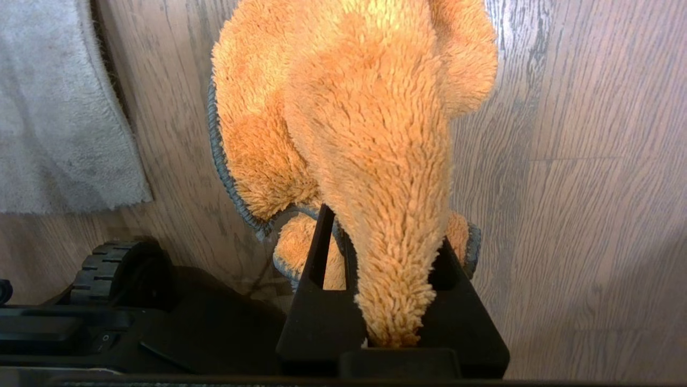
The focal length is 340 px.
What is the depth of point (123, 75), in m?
0.432
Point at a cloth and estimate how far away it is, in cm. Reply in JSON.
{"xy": [70, 163], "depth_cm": 46.5}
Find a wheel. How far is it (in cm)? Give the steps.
Pixel: (122, 278)
Opposite edges: (77, 274), (171, 274)
Span in pixels = 171 - 77 = 94 px
Physical span ≈ 12.6 cm
Depth = focal length · physical span / span in pixels = 340 · 12.6 / 94 = 45.6 cm
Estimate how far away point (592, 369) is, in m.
0.626
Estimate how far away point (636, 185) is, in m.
0.475
